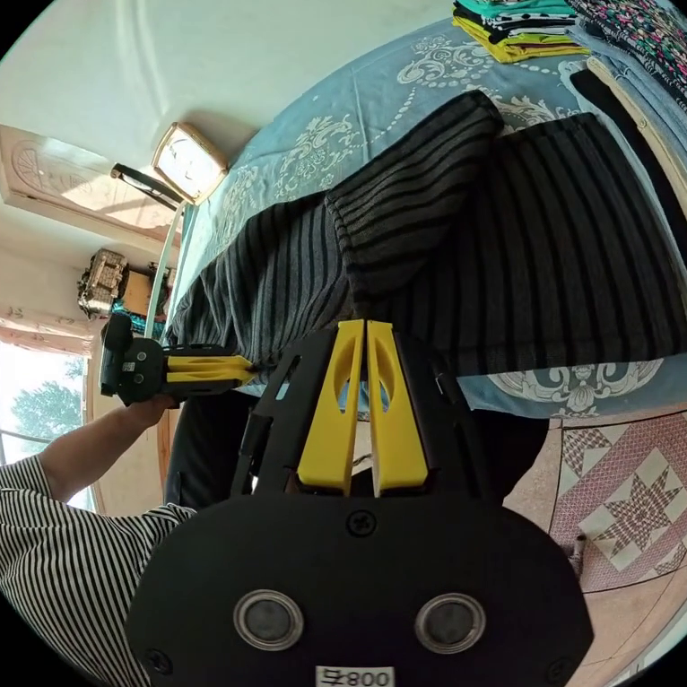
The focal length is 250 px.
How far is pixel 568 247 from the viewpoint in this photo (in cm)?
18.0

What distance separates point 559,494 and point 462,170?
94.9cm

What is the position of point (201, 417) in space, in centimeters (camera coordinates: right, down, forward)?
(-36.1, 18.9, 56.7)

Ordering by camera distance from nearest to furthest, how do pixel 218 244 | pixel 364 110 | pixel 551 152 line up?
pixel 551 152 < pixel 364 110 < pixel 218 244

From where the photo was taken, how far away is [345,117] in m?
0.457

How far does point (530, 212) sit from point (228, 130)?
4.011 feet

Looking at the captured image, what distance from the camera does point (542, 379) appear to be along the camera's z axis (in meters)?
0.202

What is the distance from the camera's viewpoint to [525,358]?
201mm

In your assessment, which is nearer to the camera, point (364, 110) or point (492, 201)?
point (492, 201)

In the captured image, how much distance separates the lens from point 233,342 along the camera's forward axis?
1.768ft

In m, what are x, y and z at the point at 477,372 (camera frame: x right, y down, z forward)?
(0.137, 0.031, 0.233)

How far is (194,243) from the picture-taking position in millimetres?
1025

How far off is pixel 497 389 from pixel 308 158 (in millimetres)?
640

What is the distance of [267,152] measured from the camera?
68.9 cm

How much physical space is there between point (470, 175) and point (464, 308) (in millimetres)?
172

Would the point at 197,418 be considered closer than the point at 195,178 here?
Yes

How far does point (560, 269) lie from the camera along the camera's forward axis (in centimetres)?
18.5

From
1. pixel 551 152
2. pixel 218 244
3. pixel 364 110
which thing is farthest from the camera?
pixel 218 244

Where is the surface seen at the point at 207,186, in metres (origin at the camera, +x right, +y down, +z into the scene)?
(-0.706, -0.783, 1.018)

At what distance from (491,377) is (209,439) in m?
0.599

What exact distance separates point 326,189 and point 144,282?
278.1 centimetres

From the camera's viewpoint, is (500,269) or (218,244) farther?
(218,244)

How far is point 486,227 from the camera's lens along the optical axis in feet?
0.779
